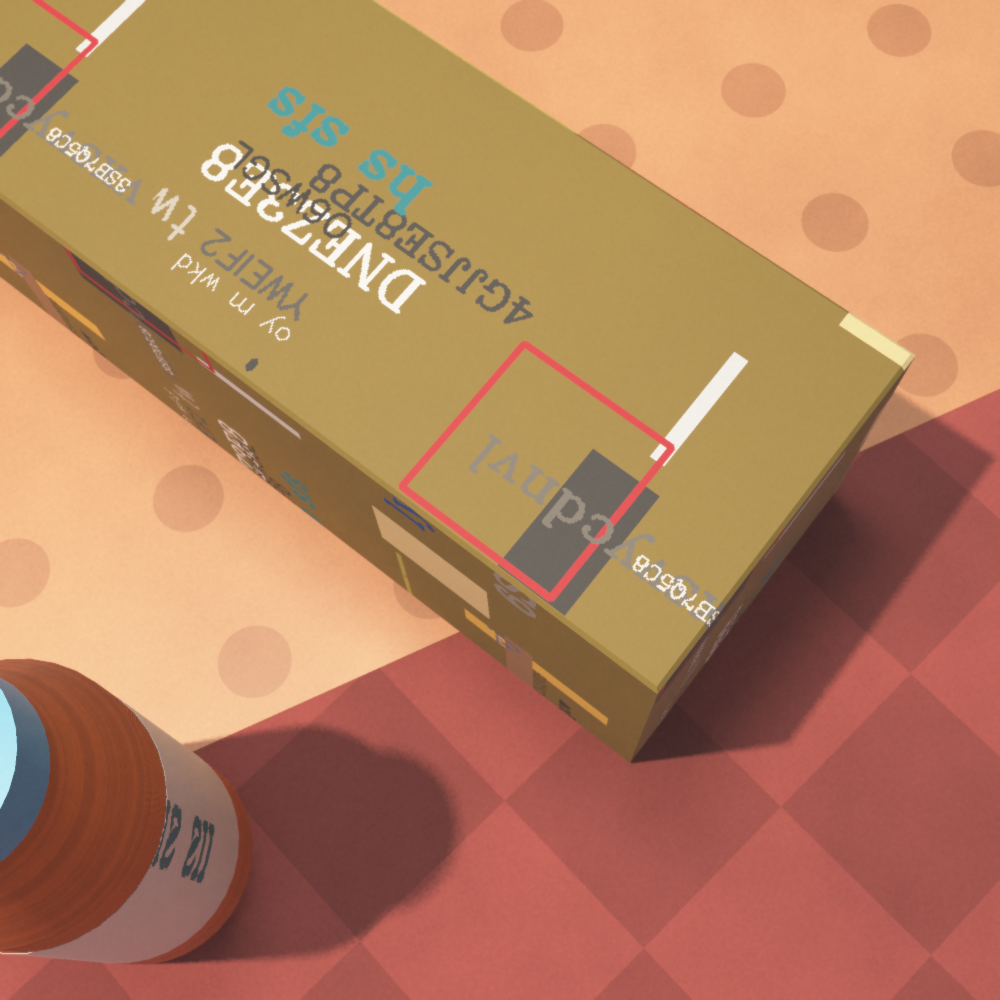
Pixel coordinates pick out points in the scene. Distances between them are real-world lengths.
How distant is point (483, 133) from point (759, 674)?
0.127 m

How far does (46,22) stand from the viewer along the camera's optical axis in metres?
0.277

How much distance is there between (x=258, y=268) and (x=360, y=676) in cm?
9.5

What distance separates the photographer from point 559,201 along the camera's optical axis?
261mm

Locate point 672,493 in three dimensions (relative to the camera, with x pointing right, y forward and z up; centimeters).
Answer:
(2.9, 24.2, 0.1)

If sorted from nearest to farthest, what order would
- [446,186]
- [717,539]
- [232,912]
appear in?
[717,539] < [446,186] < [232,912]

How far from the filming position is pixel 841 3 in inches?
14.25

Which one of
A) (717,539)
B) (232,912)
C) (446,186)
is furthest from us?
(232,912)

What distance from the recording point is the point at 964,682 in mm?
303

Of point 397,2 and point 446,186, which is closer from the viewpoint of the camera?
point 446,186

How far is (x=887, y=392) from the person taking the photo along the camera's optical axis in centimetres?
24.8

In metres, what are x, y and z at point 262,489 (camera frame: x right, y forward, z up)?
(-0.054, 0.321, 0.002)

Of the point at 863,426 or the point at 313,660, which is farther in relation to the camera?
the point at 313,660

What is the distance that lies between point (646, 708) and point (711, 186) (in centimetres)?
15.2

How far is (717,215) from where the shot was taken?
34.2cm

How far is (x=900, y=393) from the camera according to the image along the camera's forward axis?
32.6 cm

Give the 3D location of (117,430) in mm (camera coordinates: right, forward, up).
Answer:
(-88, 327, 16)

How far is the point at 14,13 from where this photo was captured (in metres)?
0.278

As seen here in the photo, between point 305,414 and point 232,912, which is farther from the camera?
point 232,912

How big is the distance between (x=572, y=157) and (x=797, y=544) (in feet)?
0.339

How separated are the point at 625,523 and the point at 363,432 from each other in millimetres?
48

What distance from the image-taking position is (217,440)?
1.049ft

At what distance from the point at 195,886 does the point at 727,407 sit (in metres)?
0.127
